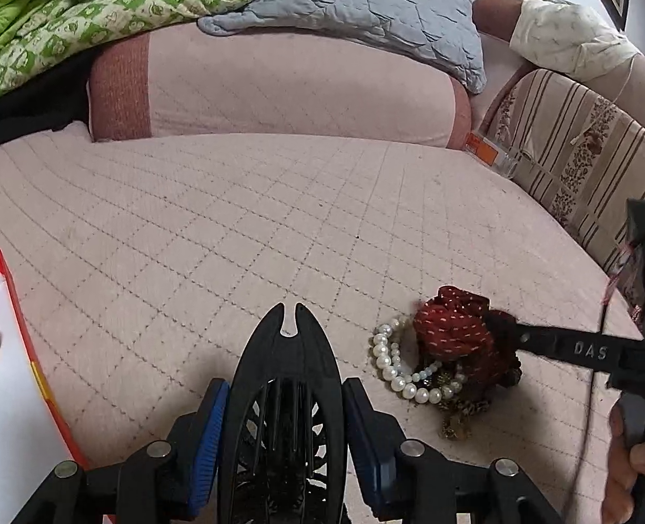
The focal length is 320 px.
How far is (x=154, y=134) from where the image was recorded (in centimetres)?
41.9

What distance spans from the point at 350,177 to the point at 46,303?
358 mm

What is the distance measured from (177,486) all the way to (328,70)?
22.97 inches

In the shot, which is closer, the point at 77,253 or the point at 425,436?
the point at 425,436

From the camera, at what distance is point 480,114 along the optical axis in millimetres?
702

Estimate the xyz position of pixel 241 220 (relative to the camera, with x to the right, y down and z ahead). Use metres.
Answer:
(-0.071, -0.038, 0.280)

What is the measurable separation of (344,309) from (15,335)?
0.232m

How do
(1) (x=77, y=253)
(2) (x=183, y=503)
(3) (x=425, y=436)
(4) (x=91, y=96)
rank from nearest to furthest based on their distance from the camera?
(2) (x=183, y=503) → (3) (x=425, y=436) → (1) (x=77, y=253) → (4) (x=91, y=96)

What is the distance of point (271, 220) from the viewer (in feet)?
0.951

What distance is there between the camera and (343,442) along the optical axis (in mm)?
90

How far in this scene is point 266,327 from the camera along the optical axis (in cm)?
12.8

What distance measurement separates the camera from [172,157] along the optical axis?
1.149 feet

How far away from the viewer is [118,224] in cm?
23.9

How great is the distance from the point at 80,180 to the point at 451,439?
42.2 cm

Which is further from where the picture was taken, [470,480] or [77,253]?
[77,253]

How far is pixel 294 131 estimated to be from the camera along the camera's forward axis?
525mm

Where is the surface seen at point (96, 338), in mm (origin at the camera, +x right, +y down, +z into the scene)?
(-138, 44, 158)
